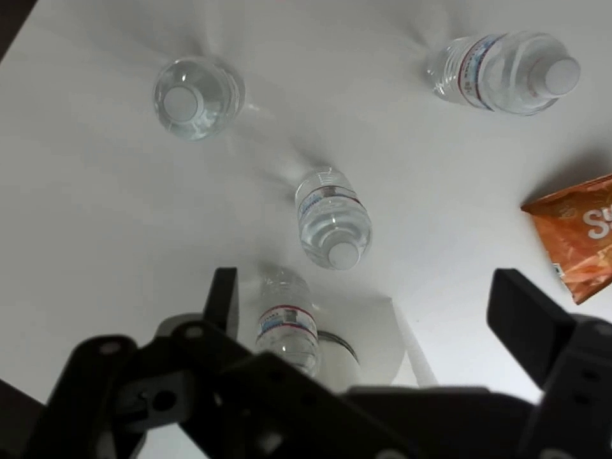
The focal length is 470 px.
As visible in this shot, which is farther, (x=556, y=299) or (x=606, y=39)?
(x=556, y=299)

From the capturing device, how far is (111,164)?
1.697 feet

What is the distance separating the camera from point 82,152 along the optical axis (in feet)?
1.68

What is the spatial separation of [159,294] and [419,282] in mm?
325

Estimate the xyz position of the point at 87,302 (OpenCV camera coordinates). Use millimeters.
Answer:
(-276, 92, 574)

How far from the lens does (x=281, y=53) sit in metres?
0.49

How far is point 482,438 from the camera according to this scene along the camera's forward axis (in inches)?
3.37

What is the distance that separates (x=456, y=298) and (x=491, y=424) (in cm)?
54.0

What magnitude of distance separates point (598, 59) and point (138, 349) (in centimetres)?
57.8

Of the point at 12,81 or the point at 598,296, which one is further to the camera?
the point at 598,296

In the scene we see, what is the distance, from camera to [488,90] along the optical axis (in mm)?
370

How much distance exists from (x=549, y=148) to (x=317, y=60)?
28.1 centimetres

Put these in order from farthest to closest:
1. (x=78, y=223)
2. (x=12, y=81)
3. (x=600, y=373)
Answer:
(x=78, y=223) > (x=12, y=81) > (x=600, y=373)

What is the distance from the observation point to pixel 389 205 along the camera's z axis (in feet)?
1.84

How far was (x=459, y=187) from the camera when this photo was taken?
21.93 inches

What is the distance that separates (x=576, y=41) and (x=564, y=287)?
0.29 m

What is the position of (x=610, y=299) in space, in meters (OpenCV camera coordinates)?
(0.400, 0.092, 0.641)

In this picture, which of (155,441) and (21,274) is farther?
(155,441)

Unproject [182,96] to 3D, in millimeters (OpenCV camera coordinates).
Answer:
(-83, -89, 310)

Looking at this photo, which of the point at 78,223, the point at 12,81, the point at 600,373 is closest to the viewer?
the point at 600,373

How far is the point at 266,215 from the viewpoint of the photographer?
1.804 feet

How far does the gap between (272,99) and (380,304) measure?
285mm

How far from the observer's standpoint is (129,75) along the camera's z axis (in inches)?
19.17
